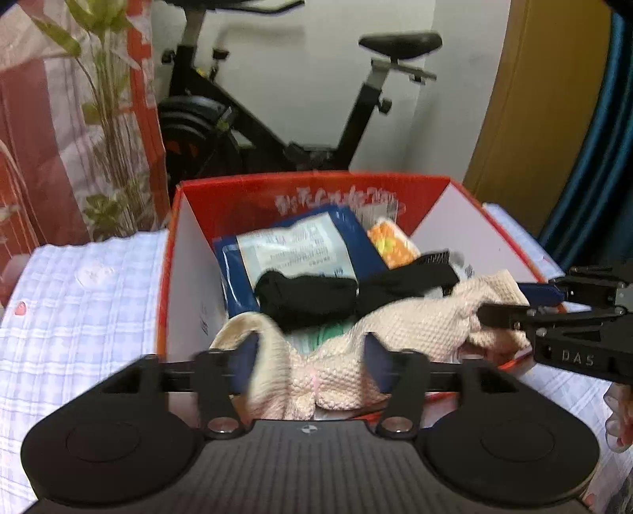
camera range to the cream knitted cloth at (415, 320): 18.9 cm
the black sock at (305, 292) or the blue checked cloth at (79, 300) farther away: the blue checked cloth
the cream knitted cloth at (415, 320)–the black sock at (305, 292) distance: 7.9 cm
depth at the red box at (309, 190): 28.5 cm
